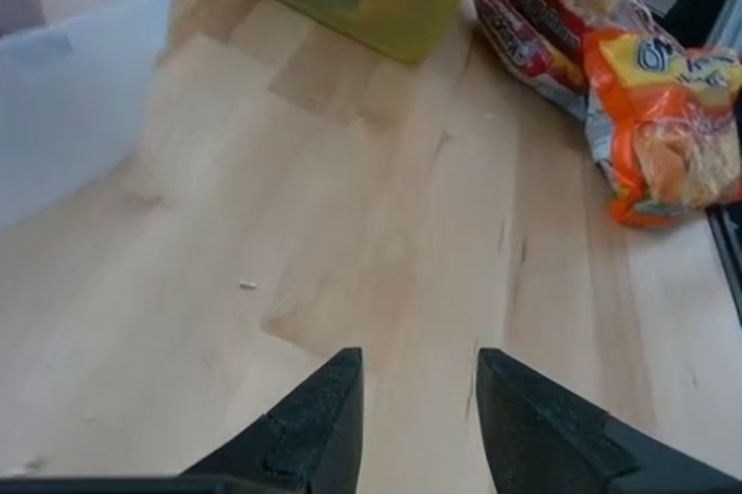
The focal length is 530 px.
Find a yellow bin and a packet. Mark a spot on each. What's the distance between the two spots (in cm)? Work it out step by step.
Yellow bin: at (389, 13), depth ≈ 29.2 cm
Packet: at (666, 86), depth ≈ 27.2 cm
Offset in the image plane ≈ 15.2 cm
Depth offset = 29.2 - 27.2 = 2.0 cm
Distance = √(offset in the image plane² + depth offset²) = √(15.2² + 2.0²) = 15.3 cm
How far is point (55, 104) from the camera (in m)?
0.141
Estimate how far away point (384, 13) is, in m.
0.293
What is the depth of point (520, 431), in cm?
8.1
